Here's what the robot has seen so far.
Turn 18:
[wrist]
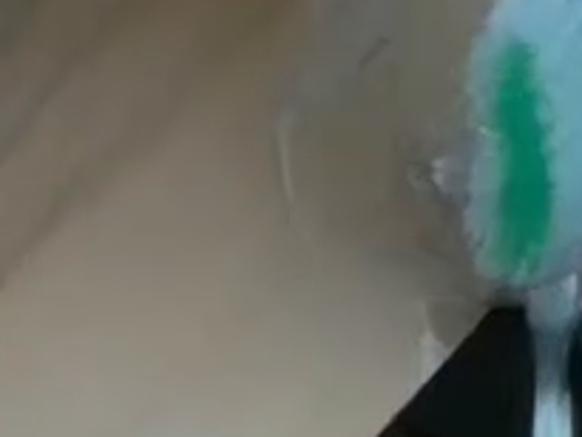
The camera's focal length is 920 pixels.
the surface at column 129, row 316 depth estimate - 3.8 inches
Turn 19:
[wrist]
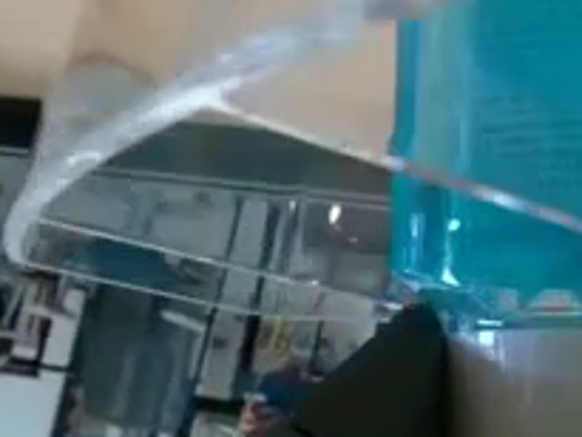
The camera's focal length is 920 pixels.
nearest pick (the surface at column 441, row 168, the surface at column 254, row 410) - the surface at column 441, row 168
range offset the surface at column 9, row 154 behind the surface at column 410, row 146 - 10.7 inches
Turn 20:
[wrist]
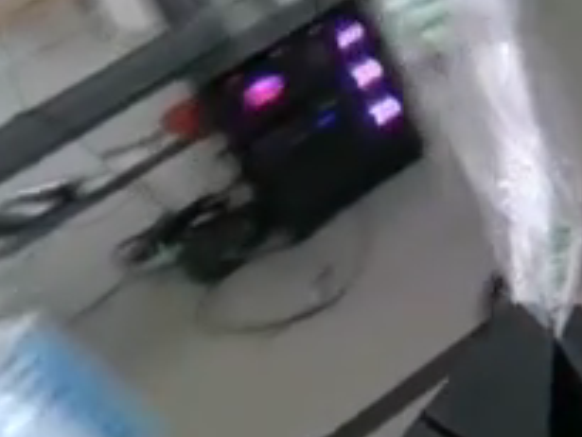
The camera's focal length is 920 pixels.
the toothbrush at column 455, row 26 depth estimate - 4.3 inches
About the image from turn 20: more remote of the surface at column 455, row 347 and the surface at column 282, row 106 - the surface at column 282, row 106
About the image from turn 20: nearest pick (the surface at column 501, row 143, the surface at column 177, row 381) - the surface at column 501, row 143
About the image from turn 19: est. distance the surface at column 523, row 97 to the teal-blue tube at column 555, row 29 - 0.3 inches
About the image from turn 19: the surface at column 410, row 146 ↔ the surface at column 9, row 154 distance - 11.7 inches
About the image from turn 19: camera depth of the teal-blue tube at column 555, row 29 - 3.6 inches
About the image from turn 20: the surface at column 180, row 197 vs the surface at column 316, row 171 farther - the surface at column 180, row 197
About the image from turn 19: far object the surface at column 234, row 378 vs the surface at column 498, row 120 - the surface at column 234, row 378
